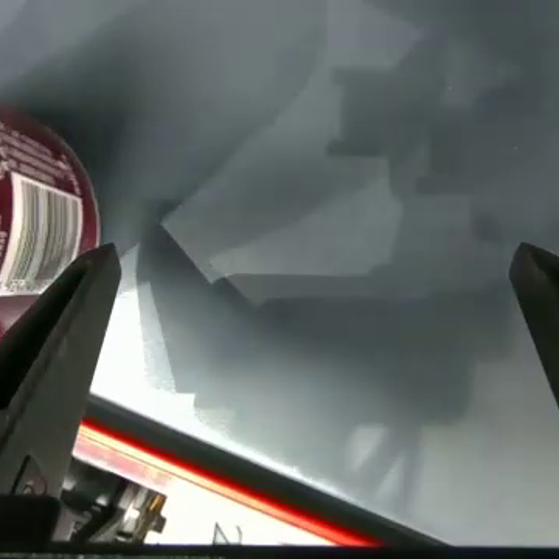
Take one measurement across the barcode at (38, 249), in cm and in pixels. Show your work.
Actual size ≈ 2.5 cm
Edges: (31, 294), (49, 187)
Size in the image = √((49 - 31)² + (294 - 187)²) = 109 px
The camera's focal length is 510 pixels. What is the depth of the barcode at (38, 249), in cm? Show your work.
Distance from the camera = focal length × actual size / size in the image = 510 × 2.5 / 109 = 11.7 cm
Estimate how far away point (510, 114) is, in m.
0.150
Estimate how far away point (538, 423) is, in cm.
14.9
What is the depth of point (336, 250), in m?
0.148
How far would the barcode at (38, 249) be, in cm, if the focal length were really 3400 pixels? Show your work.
Distance from the camera = focal length × actual size / size in the image = 3400 × 2.5 / 109 = 78.0 cm
